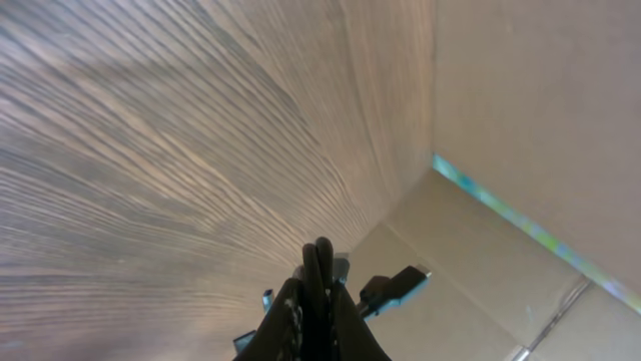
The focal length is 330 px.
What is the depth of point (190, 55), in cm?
26.8
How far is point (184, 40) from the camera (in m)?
0.257
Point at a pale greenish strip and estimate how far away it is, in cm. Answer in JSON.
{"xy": [619, 291], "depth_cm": 70.2}
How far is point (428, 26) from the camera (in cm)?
48.5
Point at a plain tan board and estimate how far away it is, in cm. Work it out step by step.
Position in the image: (515, 279)
Opposite edges: (457, 283), (508, 224)
Size in pixels = √((508 − 457)² + (283 − 224)²) = 78 px
Real size ≈ 19.9 cm
Distance = focal length × real size / size in pixels = 330 × 19.9 / 78 = 84.2 cm
